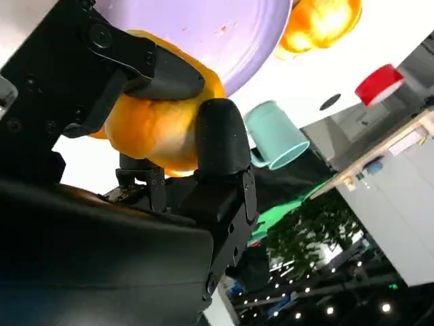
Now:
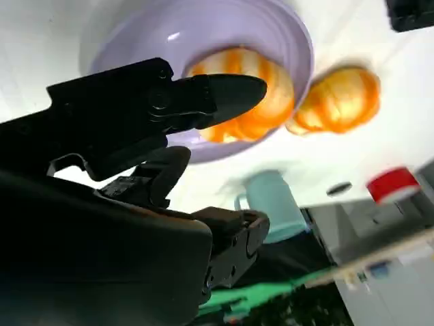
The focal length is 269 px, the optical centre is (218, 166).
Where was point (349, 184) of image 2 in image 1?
[339, 96]
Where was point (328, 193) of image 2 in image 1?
[321, 109]
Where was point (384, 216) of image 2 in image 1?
[372, 116]
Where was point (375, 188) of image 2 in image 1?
[364, 91]
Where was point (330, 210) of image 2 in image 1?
[321, 124]
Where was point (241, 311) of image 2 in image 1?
[260, 234]
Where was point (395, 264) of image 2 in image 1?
[388, 158]
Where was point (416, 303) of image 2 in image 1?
[410, 185]
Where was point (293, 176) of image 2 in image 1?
[287, 101]
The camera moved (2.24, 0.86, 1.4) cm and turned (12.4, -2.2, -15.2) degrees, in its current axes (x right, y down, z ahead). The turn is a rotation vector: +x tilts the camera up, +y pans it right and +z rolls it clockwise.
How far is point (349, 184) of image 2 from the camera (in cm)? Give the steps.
In image 1: (339, 96)
Lens distortion: small
Without the rotation = (339, 96) rotated by (-12.4, 2.2, 15.2) degrees = (356, 189)
Disparity in x = 356 − 349 = 7 px, too small to triangulate
Depth ≈ 57.6 cm
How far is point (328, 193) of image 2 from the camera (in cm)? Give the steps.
In image 1: (321, 109)
Lens distortion: small
Without the rotation = (321, 109) rotated by (-12.4, 2.2, 15.2) degrees = (336, 197)
Disparity in x = 336 − 328 = 8 px, too small to triangulate
Depth ≈ 59.1 cm
